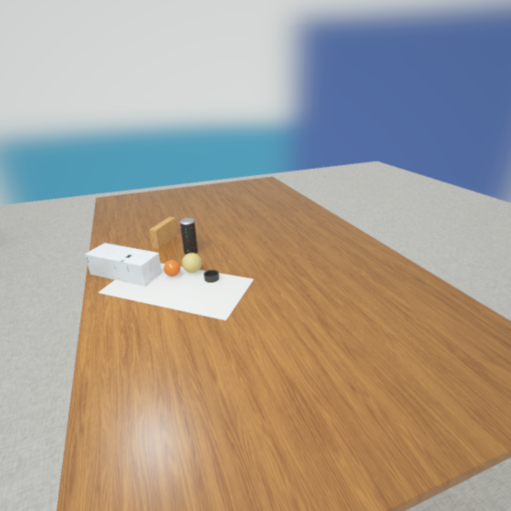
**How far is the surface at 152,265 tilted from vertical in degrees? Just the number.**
0

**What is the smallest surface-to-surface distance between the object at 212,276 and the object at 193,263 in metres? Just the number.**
0.030

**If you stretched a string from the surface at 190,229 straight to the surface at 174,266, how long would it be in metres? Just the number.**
0.174

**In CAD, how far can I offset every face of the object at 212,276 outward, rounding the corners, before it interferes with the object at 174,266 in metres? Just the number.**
0.083

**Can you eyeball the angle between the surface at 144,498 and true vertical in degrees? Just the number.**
90

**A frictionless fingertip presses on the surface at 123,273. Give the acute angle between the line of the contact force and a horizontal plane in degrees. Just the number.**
0

